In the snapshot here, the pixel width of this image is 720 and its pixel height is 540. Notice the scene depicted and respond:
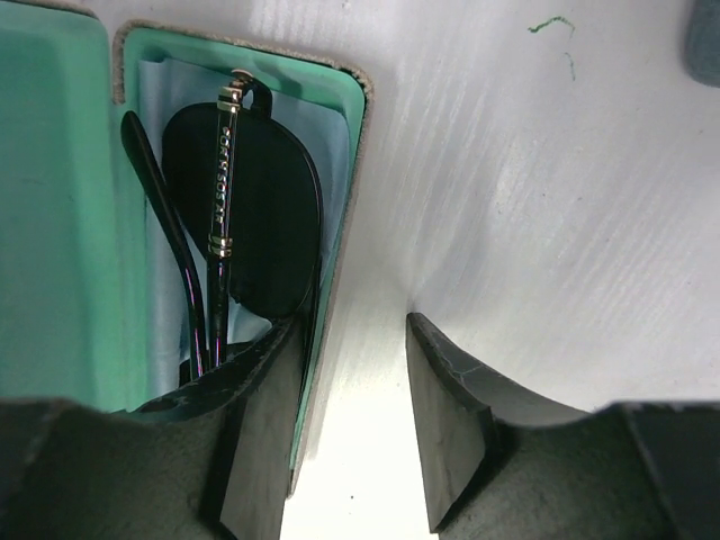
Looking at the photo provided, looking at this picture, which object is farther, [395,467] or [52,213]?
[395,467]

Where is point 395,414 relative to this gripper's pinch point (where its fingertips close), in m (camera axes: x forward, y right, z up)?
(0.018, 0.015, -0.038)

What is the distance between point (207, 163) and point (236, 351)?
0.063 meters

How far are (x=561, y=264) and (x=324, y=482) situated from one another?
0.132 meters

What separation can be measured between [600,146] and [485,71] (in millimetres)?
38

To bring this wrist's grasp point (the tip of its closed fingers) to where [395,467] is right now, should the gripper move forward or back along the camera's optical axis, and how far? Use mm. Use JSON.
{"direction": "forward", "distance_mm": 30}

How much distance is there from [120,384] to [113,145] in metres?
0.075

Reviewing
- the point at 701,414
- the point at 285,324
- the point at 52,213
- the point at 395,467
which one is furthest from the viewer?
the point at 395,467

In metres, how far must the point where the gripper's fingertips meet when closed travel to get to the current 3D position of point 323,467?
0.076

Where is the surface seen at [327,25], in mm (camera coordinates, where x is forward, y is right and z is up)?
(113, -8, 64)

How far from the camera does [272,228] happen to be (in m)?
0.127

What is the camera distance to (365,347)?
0.156 meters

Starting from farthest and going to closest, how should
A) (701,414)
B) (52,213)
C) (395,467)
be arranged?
1. (395,467)
2. (52,213)
3. (701,414)

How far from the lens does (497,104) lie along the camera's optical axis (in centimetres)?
11.7

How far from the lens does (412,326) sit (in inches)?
5.26

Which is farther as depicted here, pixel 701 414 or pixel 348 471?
pixel 348 471

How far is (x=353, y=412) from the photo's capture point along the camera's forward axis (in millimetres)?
169

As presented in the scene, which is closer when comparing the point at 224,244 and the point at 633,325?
the point at 224,244

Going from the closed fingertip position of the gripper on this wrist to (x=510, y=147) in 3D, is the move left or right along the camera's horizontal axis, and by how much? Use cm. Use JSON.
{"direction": "right", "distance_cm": 4.3}

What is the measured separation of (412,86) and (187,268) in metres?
0.079

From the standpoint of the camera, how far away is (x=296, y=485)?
0.625ft

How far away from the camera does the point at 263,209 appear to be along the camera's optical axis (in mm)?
125

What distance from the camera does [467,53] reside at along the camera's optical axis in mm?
113

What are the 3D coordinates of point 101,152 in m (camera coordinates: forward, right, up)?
(0.109, -0.064, 0.030)

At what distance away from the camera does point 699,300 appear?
134 millimetres

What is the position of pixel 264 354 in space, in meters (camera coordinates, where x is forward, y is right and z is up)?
(0.103, -0.022, -0.020)

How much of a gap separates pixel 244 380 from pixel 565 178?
101mm
